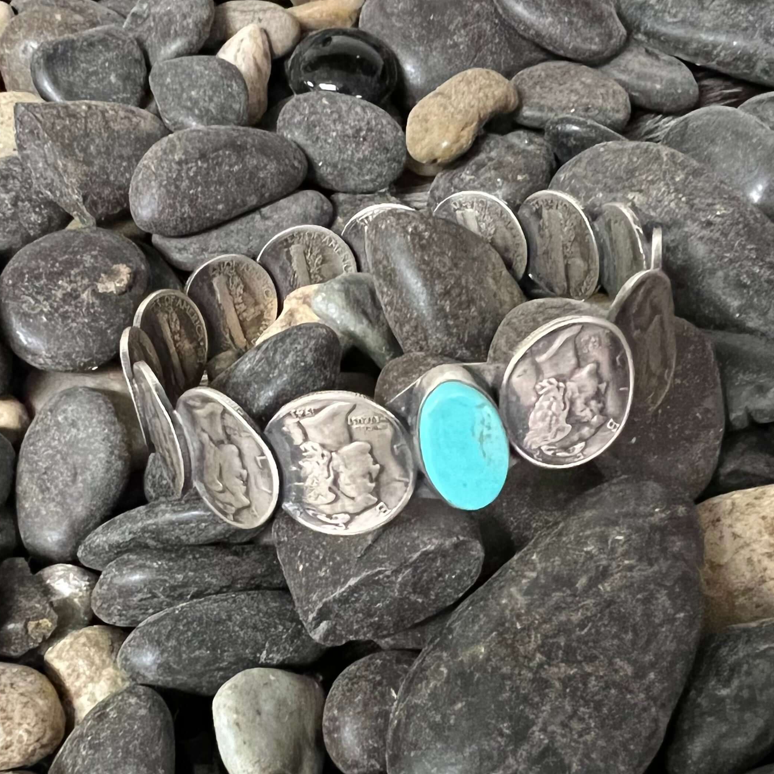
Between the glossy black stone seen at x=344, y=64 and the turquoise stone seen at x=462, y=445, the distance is 8.8 centimeters.
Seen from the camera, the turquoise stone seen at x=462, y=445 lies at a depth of 13.6 centimeters.
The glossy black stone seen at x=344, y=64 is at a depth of 19.6 centimeters.
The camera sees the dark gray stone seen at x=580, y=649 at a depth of 12.6 centimeters.
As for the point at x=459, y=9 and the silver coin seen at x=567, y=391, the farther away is the point at x=459, y=9.
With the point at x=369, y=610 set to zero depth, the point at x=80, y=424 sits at 2.2 centimeters.
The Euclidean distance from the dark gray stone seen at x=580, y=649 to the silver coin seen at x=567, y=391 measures 3.0 centimeters.
